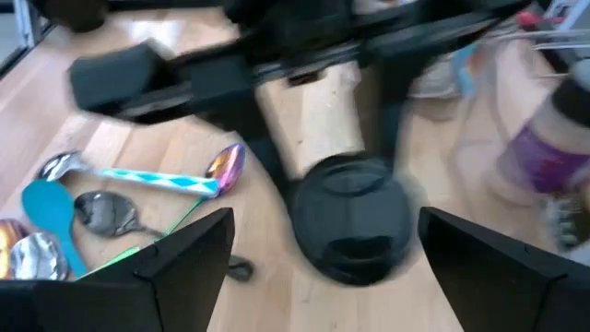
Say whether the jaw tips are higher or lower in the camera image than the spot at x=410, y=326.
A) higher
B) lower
A)
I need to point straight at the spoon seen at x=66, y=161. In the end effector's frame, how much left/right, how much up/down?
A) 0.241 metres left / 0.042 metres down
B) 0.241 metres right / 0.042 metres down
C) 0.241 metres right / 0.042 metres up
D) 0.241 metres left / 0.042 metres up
A)
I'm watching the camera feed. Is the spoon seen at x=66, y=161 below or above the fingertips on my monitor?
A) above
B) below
A)
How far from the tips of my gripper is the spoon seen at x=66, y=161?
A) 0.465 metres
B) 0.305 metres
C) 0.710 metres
B)
